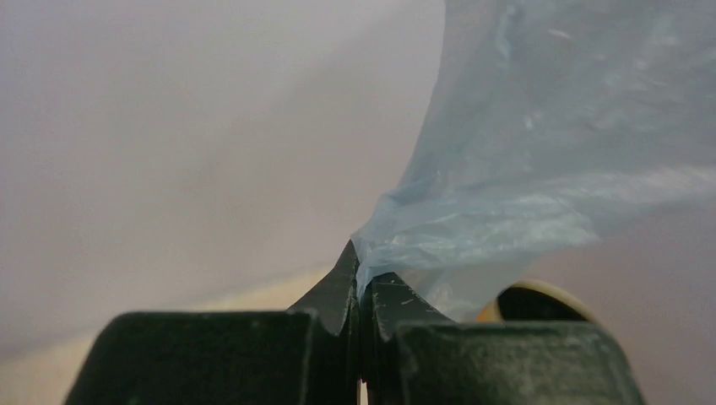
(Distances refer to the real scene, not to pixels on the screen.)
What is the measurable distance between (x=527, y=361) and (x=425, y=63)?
799mm

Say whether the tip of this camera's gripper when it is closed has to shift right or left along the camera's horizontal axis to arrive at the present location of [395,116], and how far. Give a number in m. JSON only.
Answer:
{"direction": "right", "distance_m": 0.069}

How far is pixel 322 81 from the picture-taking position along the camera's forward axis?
2.091ft

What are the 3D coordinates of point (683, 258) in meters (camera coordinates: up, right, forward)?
(-0.100, 0.570, 0.643)

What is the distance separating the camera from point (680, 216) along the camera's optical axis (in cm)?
64.1

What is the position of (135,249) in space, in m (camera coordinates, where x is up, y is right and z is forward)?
(-0.077, -0.376, 0.594)

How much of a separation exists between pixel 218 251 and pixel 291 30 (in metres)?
0.42

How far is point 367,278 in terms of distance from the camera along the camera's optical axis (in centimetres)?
11.0

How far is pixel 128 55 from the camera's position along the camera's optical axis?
44.8 centimetres

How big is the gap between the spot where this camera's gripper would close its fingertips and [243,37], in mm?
482

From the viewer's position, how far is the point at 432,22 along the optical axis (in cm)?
71.3

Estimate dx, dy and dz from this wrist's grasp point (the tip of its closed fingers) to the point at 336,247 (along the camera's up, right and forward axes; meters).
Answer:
(-0.095, -0.070, 0.782)

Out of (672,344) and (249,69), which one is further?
(672,344)

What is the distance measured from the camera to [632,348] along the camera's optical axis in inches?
28.19

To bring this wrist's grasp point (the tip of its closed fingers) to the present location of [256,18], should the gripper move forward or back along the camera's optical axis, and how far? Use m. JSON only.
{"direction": "forward", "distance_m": 0.366}

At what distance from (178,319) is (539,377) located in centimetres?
3.3

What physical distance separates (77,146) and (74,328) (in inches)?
13.25

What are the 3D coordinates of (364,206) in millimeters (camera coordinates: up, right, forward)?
(-9, 1, 905)

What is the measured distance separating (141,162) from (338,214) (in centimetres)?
43.6

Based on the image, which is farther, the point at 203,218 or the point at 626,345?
the point at 626,345

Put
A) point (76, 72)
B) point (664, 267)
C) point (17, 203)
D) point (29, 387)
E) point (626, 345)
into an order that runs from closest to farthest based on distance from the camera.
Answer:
point (76, 72) < point (17, 203) < point (29, 387) < point (664, 267) < point (626, 345)

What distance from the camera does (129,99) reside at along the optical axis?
1.556 ft

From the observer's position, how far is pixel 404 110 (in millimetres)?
804

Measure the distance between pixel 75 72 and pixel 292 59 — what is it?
11.22 inches

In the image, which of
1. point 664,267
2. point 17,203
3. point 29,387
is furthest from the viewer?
point 664,267

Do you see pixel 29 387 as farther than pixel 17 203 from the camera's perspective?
Yes

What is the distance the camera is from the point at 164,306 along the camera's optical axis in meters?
0.70
